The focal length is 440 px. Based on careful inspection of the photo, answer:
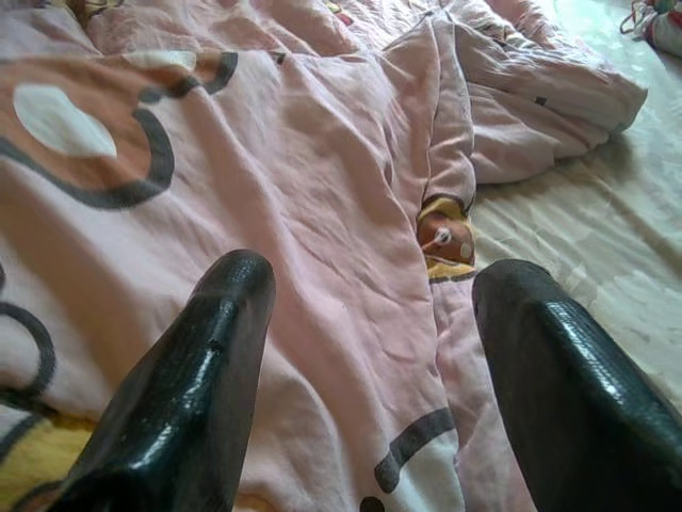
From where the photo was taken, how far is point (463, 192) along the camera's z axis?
30.1 centimetres

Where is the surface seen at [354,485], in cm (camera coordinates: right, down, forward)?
(0.4, 9.5, 17.6)

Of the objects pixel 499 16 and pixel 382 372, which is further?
pixel 499 16

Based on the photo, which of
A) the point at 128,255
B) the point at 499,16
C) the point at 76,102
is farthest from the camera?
the point at 499,16

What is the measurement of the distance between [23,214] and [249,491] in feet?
0.43

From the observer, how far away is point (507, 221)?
0.35 metres

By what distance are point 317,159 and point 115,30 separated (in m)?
0.24

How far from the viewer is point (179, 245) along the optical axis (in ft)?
0.61

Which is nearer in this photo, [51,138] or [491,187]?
[51,138]

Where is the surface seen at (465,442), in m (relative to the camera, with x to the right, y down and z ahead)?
(0.055, 0.085, 0.196)

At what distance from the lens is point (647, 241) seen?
373 mm

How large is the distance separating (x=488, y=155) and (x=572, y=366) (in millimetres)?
323

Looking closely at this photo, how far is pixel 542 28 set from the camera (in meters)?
0.57

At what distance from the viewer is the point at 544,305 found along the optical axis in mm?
73

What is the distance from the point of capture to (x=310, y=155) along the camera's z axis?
0.26 m

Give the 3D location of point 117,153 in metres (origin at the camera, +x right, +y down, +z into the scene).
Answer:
(-0.104, -0.047, 0.196)

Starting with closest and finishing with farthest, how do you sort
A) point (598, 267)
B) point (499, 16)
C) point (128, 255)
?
1. point (128, 255)
2. point (598, 267)
3. point (499, 16)

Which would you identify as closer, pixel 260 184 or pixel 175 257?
pixel 175 257

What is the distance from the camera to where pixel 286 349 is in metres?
0.19

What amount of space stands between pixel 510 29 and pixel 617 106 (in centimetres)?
21.2

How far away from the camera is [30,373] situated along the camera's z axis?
134mm

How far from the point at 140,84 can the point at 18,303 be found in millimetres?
142

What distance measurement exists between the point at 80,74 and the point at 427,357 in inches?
9.03
